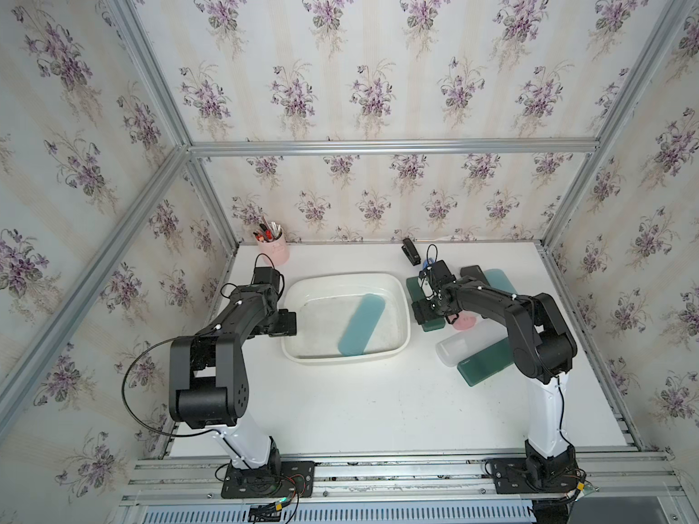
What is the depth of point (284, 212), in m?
1.174
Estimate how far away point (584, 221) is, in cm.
107.6
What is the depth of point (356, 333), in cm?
99.3
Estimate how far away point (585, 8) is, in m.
0.753
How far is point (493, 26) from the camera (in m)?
0.776
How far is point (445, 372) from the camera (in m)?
0.918
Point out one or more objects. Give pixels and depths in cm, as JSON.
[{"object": "white plastic storage box", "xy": [325, 303], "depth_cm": 106.0}, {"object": "clear pencil case front", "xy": [452, 350], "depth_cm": 94.3}, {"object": "pens in cup", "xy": [264, 235], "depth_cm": 107.3}, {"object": "aluminium front rail frame", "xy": [625, 490], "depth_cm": 74.2}, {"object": "pink pen holder cup", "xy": [278, 249], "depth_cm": 109.9}, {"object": "black stapler", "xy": [410, 251], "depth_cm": 116.3}]
